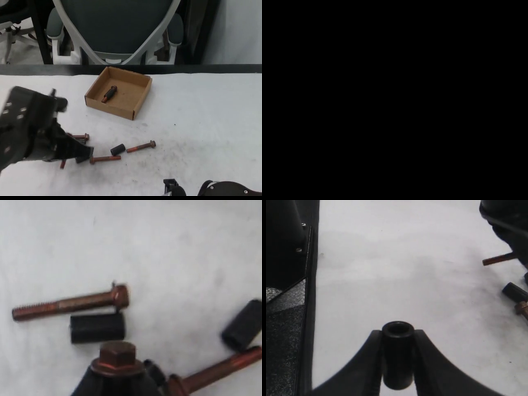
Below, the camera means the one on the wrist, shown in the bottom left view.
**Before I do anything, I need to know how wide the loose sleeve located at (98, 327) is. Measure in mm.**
15 mm

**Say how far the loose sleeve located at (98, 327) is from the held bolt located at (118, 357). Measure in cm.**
5.8 cm

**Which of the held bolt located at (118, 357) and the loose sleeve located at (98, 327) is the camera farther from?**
the loose sleeve

